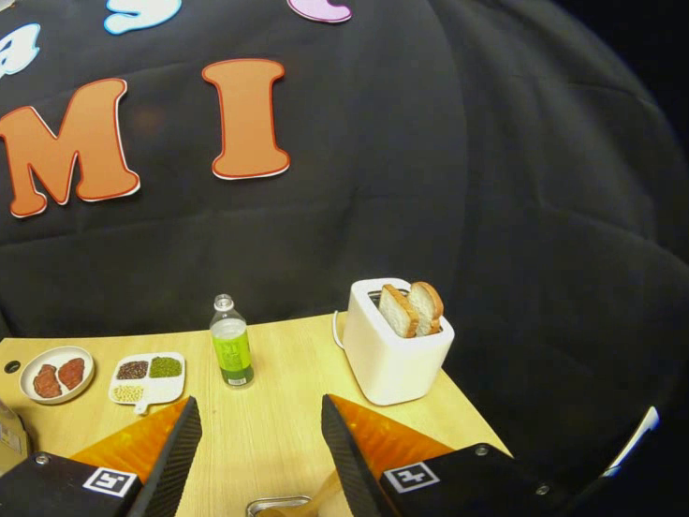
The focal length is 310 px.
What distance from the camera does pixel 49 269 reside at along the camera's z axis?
0.459 m

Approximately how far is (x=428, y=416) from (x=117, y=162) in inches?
32.11

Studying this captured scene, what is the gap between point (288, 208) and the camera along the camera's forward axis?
2.132 feet

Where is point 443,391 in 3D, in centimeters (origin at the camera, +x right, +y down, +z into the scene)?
(20.8, 27.5, 50.5)

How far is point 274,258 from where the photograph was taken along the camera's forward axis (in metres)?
0.682

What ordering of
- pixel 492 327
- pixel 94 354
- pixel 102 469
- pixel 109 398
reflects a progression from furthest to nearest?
pixel 492 327, pixel 94 354, pixel 109 398, pixel 102 469

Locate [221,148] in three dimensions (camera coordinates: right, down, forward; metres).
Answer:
(-0.238, -0.263, 0.542)

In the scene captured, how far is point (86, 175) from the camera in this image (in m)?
0.429

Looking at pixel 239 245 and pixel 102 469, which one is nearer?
pixel 102 469

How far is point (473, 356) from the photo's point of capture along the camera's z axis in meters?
0.806

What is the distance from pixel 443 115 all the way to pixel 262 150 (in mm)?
496

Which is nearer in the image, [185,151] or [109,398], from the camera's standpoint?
[109,398]

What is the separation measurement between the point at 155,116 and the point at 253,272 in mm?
459

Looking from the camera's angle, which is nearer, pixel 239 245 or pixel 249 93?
pixel 249 93

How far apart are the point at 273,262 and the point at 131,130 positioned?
0.471 meters

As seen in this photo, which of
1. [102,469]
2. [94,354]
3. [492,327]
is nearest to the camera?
[102,469]

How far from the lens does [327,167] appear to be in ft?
2.115

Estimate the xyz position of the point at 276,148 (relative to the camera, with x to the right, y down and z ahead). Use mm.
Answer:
(-131, -267, 587)

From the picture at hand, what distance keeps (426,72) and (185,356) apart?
1.001 meters

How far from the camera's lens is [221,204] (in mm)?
589

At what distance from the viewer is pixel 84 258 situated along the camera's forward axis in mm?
498

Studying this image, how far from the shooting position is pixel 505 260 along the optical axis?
714 millimetres

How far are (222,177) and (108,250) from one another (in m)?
0.328
